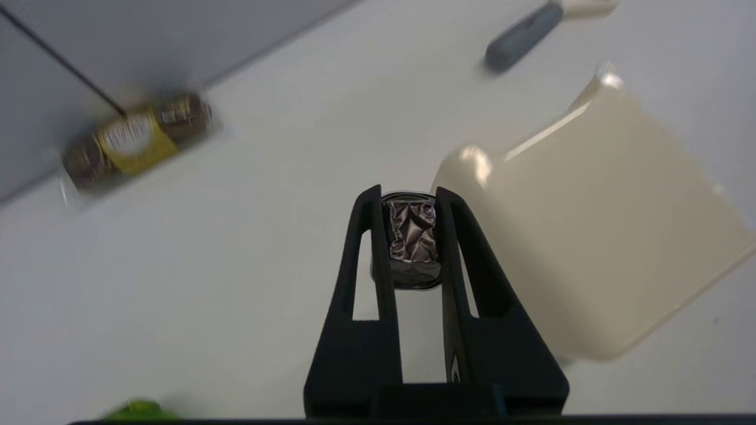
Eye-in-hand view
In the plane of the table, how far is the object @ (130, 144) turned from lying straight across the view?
Approximately 31 degrees

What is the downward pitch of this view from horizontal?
Approximately 70 degrees

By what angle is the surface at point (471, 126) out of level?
Approximately 0 degrees

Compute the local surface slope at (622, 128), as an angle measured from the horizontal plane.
Approximately 3 degrees

